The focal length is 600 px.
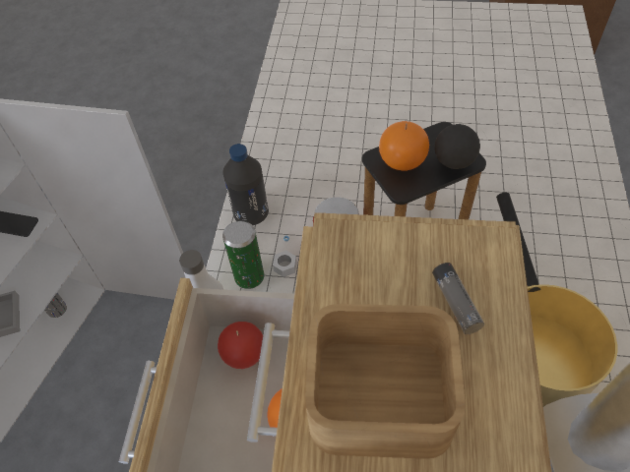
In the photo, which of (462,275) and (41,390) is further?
(41,390)

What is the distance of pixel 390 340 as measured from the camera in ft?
1.799

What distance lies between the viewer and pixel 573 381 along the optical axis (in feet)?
3.015

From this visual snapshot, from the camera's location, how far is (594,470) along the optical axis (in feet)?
2.332

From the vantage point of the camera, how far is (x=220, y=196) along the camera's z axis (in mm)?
2323

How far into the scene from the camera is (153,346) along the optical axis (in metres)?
1.954

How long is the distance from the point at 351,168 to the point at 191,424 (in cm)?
61.9

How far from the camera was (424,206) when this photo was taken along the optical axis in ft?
3.726

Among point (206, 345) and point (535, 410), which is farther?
point (206, 345)

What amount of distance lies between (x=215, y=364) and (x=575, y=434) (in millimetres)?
466

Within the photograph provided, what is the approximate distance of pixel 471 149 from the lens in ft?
2.841

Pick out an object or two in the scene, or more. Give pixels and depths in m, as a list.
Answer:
- can (243, 254): 0.956 m
- nut (284, 258): 1.070 m
- bin (384, 381): 0.535 m
- bottle (245, 186): 1.038 m

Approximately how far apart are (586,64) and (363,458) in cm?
118.5

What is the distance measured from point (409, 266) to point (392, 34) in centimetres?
99.8

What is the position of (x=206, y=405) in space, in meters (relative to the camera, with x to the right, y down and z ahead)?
(-0.143, 0.223, 0.786)

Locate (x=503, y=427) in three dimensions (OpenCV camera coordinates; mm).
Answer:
(160, 163, 510)

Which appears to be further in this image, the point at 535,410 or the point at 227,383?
the point at 227,383

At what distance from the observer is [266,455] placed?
2.443 feet
